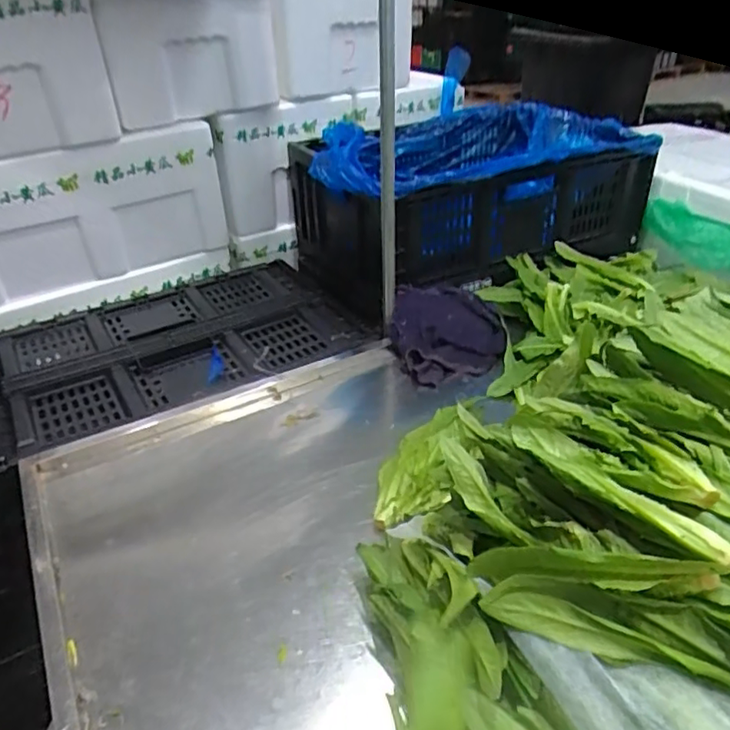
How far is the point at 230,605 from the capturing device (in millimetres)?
598

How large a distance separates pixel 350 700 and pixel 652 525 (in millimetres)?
300

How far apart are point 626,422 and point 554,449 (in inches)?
2.57

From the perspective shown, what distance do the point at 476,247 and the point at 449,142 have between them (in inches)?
16.28

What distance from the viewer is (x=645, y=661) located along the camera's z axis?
1.249 feet

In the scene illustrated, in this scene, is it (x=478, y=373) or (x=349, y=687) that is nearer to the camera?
(x=349, y=687)

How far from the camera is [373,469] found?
0.744 metres

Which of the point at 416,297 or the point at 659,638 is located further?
the point at 416,297

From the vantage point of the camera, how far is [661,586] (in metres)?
0.376

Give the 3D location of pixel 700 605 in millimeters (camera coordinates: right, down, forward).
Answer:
(208, 149, 374)

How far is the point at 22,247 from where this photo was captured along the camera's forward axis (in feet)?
3.377

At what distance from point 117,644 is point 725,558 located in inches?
20.27

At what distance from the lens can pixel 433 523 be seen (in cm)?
53.1

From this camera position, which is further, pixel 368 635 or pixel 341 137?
pixel 341 137

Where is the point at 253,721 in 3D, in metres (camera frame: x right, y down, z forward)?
(-0.093, 0.297, 0.503)

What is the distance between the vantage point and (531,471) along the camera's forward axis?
17.62 inches

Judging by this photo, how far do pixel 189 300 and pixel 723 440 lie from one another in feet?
3.146

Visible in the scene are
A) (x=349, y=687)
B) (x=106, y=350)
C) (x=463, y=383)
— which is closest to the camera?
(x=349, y=687)

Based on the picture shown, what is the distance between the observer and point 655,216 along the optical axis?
112.9cm

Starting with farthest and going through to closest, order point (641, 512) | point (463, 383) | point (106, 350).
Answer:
point (106, 350)
point (463, 383)
point (641, 512)

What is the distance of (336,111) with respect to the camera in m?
1.235

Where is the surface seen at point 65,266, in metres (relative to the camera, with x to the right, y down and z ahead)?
(-0.538, -0.178, 1.083)

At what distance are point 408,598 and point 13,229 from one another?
902mm
